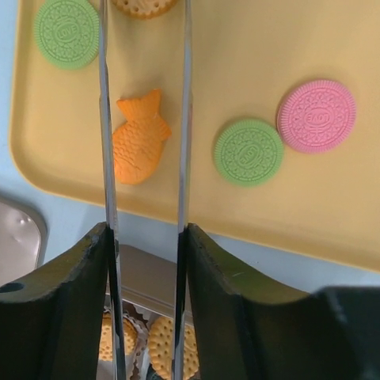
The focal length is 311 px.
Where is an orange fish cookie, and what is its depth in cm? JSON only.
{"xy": [139, 138], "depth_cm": 19.7}
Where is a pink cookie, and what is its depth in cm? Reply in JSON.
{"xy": [316, 115], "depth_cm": 18.9}
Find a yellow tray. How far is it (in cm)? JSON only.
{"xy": [249, 47], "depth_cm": 18.8}
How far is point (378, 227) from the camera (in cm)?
21.0
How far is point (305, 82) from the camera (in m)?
0.189
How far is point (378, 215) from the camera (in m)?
0.207
